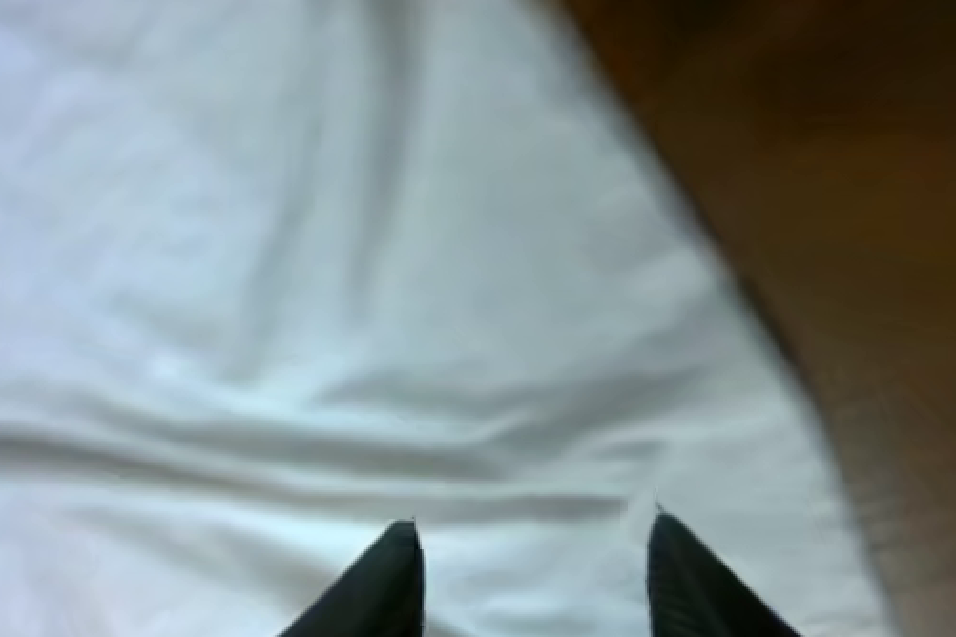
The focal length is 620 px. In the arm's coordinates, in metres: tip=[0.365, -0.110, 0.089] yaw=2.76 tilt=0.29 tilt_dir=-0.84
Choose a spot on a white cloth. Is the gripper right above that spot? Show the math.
White cloth: pixel (331, 304)
Spot straight below the gripper: (617, 361)
Gap right in the picture ≈ -0.097 m
Gap up in the picture ≈ 0.011 m
Picture right, in the arm's axes = (cos(yaw), sin(yaw)) = (cos(2.76), sin(2.76)) = (-0.928, 0.372)
Picture up, in the arm's axes = (-sin(yaw), cos(yaw)) = (-0.372, -0.928)
Move = gap right × picture right + gap up × picture up = -0.097 × (-0.928, 0.372) + 0.011 × (-0.372, -0.928) = (0.086, -0.046) m
Goal = tip + move = (0.365, -0.110) + (0.086, -0.046) = (0.451, -0.156) m
Distance to move = √(0.086² + (-0.046)²) = 0.098 m
Lined up (within 0.02 m)? 0.098 ≥ 0.02, so no
